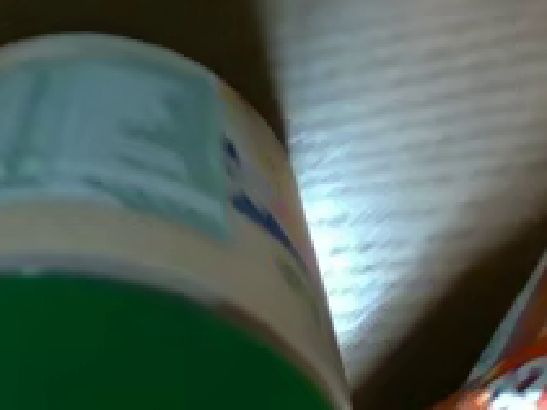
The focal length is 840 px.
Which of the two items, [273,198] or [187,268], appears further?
[273,198]

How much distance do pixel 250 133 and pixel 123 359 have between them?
0.06 metres

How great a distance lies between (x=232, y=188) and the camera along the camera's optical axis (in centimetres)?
9.8

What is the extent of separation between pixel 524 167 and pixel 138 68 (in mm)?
67

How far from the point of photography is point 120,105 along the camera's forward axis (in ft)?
0.34

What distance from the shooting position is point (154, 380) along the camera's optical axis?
6.6cm

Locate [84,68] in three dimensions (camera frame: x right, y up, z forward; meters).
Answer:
(-0.025, 0.018, 0.110)

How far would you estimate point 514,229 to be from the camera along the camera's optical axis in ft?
0.49

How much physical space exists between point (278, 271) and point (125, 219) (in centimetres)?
1.9

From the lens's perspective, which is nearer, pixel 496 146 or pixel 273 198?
pixel 273 198

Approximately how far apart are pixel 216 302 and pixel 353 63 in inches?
2.49

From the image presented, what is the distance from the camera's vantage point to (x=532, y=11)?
0.423ft

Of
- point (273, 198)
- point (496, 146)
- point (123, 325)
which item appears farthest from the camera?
point (496, 146)

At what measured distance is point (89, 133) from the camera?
0.308ft

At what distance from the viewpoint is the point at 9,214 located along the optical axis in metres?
0.08

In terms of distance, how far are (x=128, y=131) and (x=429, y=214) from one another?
0.217 feet

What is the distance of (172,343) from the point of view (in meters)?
0.07

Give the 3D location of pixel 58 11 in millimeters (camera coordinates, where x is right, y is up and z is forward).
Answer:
(-32, 28, 121)

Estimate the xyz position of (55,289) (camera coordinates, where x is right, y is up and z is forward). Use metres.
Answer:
(-0.019, -0.007, 0.070)

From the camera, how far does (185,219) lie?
0.281 feet

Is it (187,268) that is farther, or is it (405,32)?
(405,32)

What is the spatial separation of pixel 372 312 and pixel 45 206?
0.292ft

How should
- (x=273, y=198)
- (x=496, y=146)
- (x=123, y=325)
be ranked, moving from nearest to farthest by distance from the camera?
(x=123, y=325) → (x=273, y=198) → (x=496, y=146)
